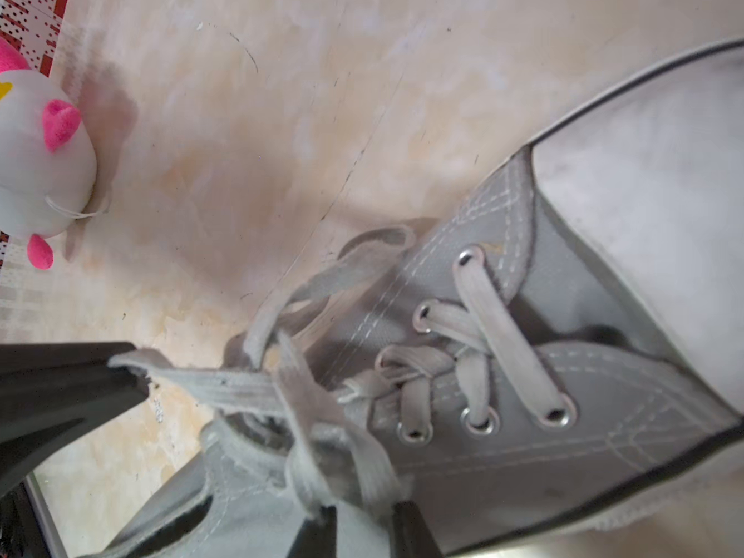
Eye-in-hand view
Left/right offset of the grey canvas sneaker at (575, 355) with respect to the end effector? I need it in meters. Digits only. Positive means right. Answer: +0.048
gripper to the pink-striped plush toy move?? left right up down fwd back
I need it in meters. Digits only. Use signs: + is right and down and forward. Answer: -0.253, -0.074, +0.240
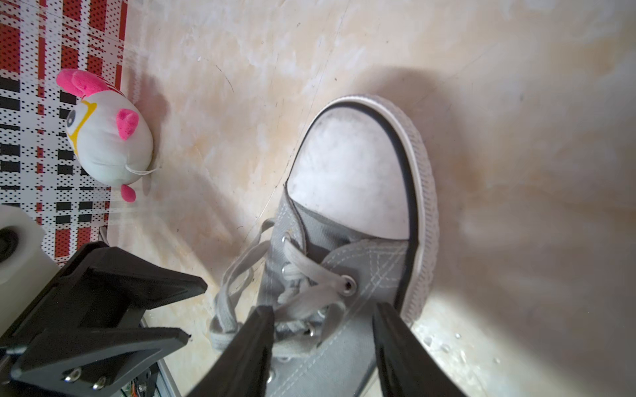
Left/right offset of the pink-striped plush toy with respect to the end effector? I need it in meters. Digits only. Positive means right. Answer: -0.273
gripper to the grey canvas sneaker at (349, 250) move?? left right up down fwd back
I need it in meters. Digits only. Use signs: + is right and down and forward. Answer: +0.013, -0.021, +0.019
